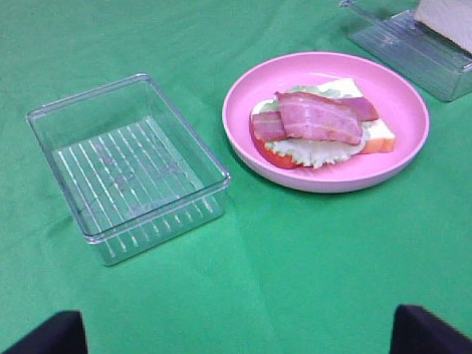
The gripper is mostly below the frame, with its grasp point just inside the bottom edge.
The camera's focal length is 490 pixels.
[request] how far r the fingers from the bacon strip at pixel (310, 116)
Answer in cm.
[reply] 37.6 cm
